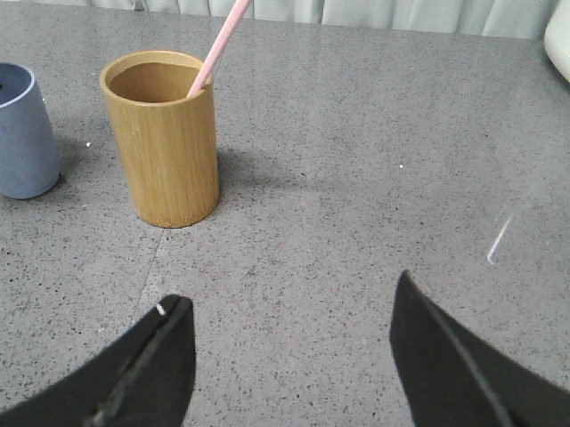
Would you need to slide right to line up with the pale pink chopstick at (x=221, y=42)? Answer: no
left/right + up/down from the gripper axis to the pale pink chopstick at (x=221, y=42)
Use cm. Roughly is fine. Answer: left: 4 cm / up: 7 cm
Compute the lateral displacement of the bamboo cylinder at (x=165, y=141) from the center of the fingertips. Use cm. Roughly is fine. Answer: left: 9 cm
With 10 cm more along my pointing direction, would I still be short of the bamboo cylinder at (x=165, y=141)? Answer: yes
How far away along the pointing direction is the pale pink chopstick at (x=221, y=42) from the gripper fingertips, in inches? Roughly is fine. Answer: roughly 8 in
